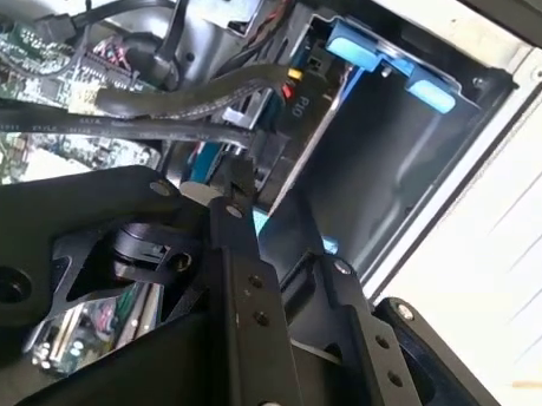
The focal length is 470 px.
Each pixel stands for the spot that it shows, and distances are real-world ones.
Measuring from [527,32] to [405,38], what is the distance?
3.4 centimetres

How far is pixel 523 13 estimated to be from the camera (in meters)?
0.141

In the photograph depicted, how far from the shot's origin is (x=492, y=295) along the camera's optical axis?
0.406m

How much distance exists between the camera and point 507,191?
0.359m

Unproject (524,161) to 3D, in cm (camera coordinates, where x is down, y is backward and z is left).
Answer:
(-3.0, -34.8, -18.4)

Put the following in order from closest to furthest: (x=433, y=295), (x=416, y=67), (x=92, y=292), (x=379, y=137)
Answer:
(x=92, y=292), (x=416, y=67), (x=379, y=137), (x=433, y=295)

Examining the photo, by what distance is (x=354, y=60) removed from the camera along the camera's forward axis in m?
0.156

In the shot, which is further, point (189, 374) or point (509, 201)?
point (509, 201)

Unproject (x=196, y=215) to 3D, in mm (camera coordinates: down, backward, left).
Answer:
(3, -111, 18)

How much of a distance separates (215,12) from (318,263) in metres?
0.134

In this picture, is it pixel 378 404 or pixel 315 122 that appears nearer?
pixel 378 404

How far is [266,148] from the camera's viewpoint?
0.583ft

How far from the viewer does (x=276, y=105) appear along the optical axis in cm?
16.9

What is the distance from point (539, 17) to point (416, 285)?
0.289 metres

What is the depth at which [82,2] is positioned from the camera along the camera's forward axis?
280 mm

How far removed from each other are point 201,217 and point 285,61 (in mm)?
75

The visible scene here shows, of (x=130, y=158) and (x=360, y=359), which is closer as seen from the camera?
(x=360, y=359)

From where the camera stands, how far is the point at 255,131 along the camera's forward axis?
17.7cm

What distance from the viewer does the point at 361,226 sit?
21.7 centimetres

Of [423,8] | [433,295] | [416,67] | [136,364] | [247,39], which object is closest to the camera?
[136,364]

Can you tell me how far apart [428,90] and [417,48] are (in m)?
0.014

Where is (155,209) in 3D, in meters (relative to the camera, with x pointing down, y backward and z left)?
(0.001, -0.100, 0.025)

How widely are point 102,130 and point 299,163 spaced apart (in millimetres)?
75
